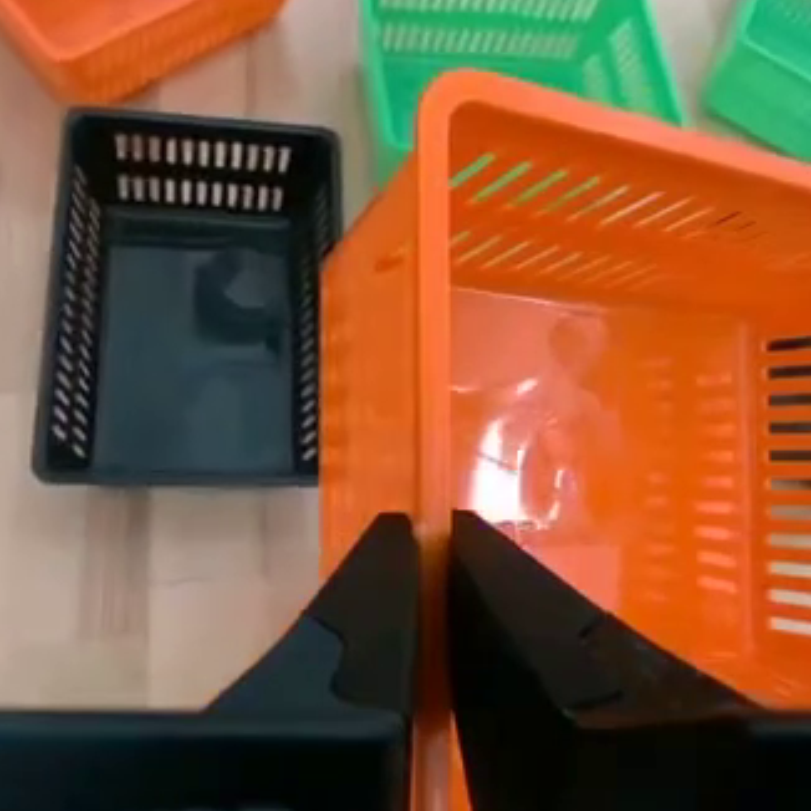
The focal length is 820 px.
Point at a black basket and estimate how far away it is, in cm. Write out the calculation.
Pixel: (197, 205)
Edges: (173, 483), (206, 121)
Apparent span = √((206 − 173)² + (483 − 121)²) = 364 px
Actual span ≈ 14.7 cm
Distance = focal length × actual span / apparent span = 820 × 14.7 / 364 = 33.1 cm
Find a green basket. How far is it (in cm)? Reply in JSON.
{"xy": [533, 23], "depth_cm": 41.6}
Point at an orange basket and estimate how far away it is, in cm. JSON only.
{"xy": [157, 18], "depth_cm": 34.4}
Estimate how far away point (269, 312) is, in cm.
35.9
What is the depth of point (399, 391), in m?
0.101
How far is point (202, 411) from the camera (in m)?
0.339
